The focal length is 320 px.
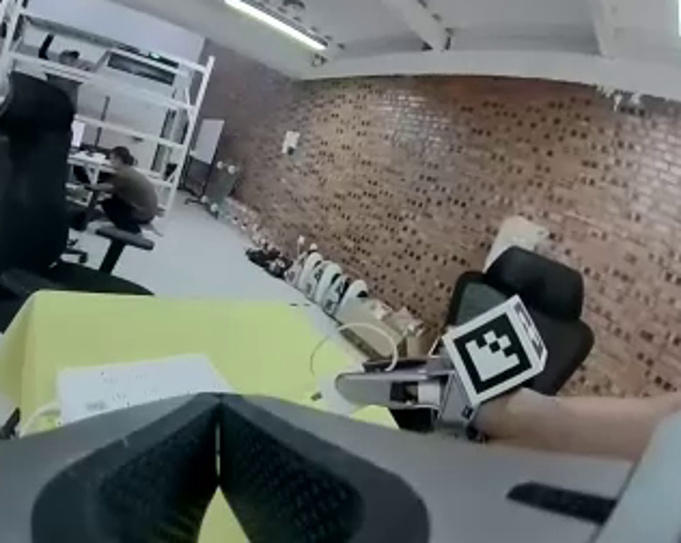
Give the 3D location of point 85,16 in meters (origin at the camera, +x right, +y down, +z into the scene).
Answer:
(-3.848, -4.363, 3.284)

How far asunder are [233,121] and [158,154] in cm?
198.3

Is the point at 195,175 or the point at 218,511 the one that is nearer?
the point at 218,511

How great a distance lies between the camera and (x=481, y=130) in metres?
2.629

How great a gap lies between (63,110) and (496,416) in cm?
128.0

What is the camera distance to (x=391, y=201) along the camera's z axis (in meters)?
3.162

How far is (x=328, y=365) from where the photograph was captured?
0.683 metres

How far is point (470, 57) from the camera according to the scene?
266.9 cm

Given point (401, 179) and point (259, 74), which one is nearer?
point (401, 179)

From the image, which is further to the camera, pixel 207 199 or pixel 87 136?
pixel 207 199

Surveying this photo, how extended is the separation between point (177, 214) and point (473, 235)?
3.649m

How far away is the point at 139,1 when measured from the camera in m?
2.297

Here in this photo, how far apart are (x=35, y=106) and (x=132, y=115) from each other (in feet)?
12.724

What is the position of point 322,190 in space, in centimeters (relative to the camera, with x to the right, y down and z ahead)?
(-18.5, -93.0, 377.0)

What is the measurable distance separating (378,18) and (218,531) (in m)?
3.903

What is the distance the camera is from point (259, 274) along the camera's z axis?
330.5 centimetres

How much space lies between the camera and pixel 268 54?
11.679 ft

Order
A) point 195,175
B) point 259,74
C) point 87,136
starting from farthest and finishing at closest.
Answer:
1. point 195,175
2. point 259,74
3. point 87,136

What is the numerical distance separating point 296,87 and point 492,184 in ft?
10.115

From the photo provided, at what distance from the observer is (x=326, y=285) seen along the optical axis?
3144mm

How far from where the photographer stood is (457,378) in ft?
1.000

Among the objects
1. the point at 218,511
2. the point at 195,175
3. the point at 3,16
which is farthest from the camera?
the point at 195,175

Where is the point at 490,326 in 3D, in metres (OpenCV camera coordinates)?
(0.132, 0.048, 0.298)
